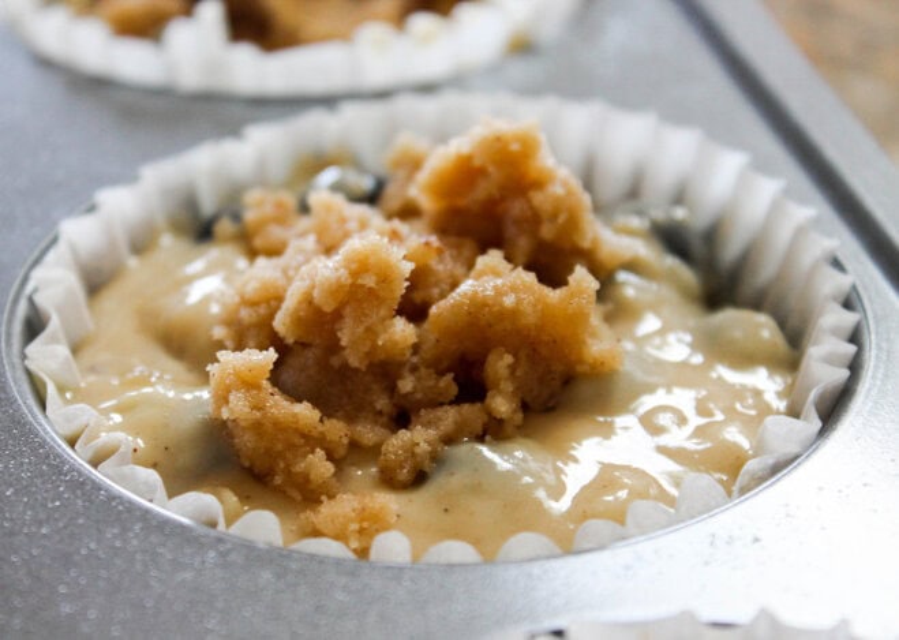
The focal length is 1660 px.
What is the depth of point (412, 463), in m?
0.133
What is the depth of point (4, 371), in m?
0.140
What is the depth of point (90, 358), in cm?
14.8
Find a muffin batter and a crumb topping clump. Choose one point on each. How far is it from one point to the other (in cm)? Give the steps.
Muffin batter: pixel (445, 390), depth ~ 13.8 cm
Crumb topping clump: pixel (411, 318), depth ~ 14.3 cm
Offset across the image ~ 0.7 cm
Depth offset = 14.3 - 13.8 = 0.5 cm
Straight-line distance = sqrt(offset across the image**2 + depth offset**2) = sqrt(0.7**2 + 0.5**2) = 0.9 cm
